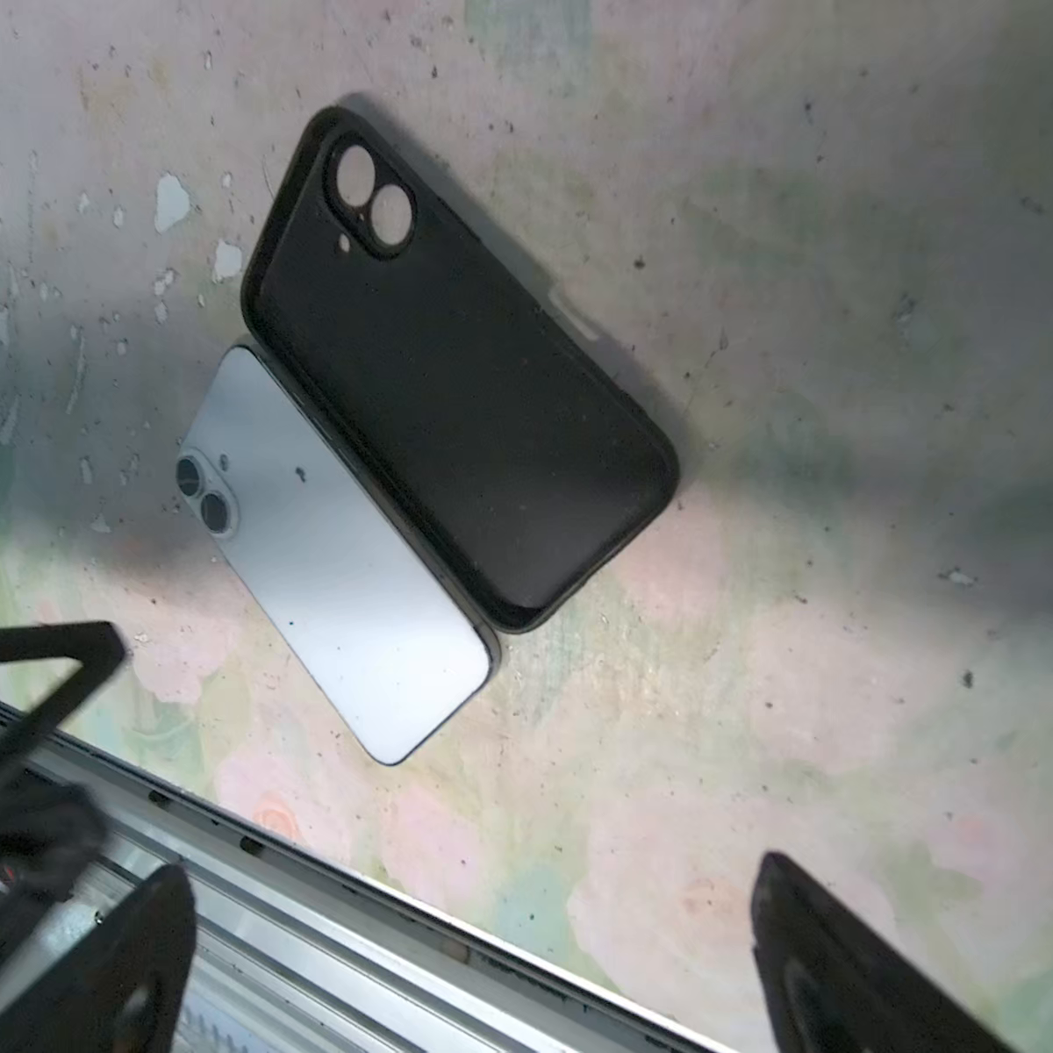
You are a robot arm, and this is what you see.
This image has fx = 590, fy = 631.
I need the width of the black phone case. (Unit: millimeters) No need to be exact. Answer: Maybe 77 millimeters.
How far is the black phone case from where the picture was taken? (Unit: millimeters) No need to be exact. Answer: Depth: 181 millimeters.
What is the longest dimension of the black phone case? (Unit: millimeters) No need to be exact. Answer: 155 millimeters.
